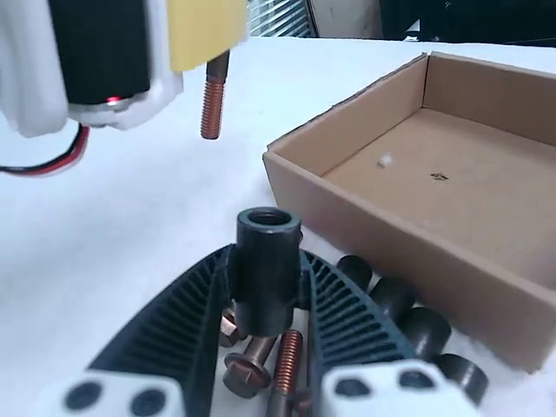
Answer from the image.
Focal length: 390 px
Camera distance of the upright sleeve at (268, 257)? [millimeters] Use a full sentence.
The upright sleeve at (268, 257) sits 118 mm from the camera.
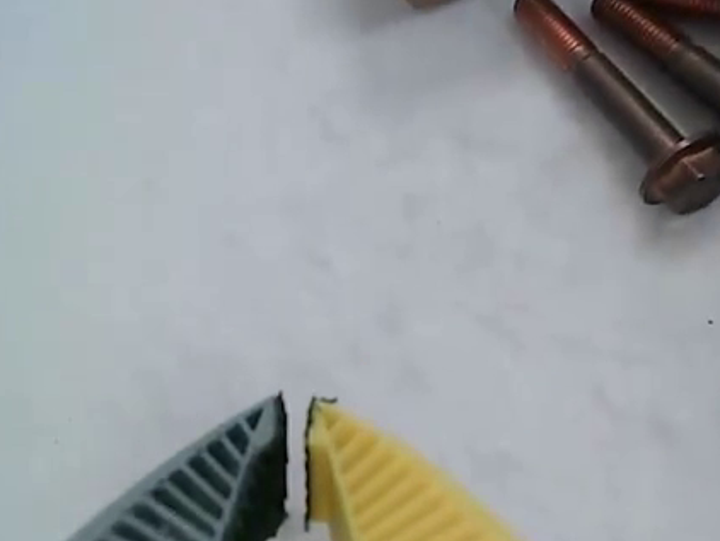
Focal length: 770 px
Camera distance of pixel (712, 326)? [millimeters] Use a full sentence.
Pixel (712, 326) sits 180 mm from the camera.
